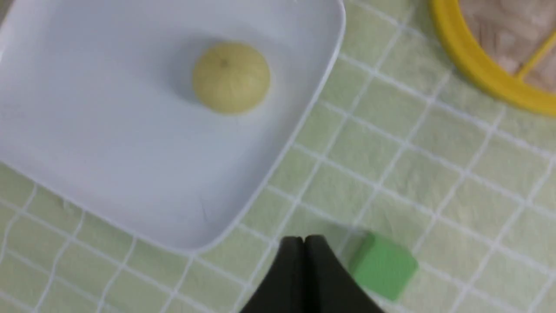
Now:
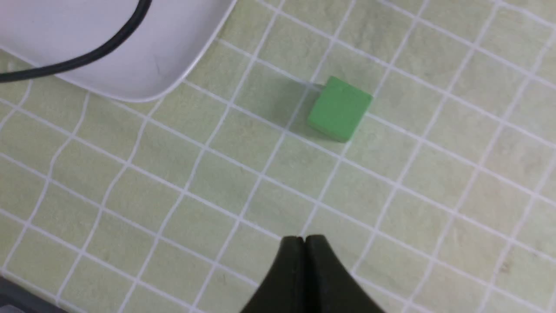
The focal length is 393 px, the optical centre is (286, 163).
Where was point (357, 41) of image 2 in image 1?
[401, 189]
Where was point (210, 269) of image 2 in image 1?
out of view
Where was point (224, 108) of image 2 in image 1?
[267, 246]
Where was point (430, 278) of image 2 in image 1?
out of view
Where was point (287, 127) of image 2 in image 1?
hidden
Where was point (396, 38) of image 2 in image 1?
[443, 189]
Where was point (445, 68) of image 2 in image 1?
[493, 221]
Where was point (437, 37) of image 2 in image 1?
[486, 190]
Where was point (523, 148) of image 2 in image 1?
out of view
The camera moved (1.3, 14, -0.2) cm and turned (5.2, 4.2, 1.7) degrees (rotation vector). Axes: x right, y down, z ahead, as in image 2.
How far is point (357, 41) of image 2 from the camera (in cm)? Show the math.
Same point in image 1: (401, 189)
Lens distortion: small
Without the rotation = (401, 189) rotated by (-5.2, -4.2, -1.7) degrees = (373, 221)
Disparity in y = 221 - 41 = 180 px
Pixels from centre = 221 - 163 = 58 px
Depth = (focal length * move down - pixels from centre * move ahead) / disparity = (393 * 14 - 58 * (-0.2)) / 180 = (5502 - (-11.6)) / 180 = 5513.6 / 180 = 30.6 cm
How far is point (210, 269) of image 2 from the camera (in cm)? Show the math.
Same point in image 1: out of view, so can't triangulate
Depth: about 30.4 cm
